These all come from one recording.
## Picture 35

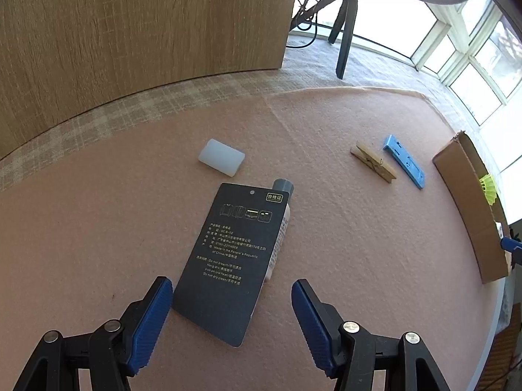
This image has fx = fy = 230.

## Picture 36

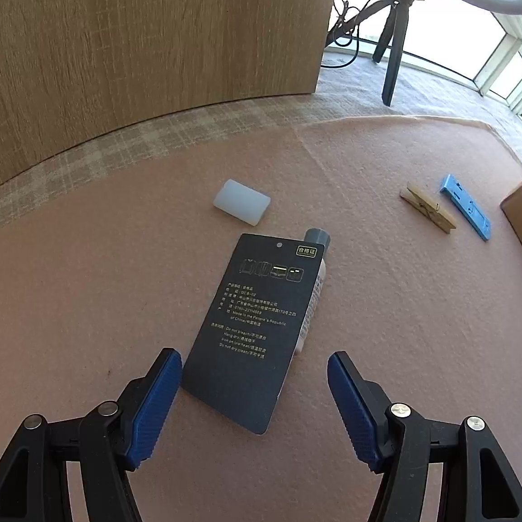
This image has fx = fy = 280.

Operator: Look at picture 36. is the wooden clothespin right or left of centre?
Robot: right
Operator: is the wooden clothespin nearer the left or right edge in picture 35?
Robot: right
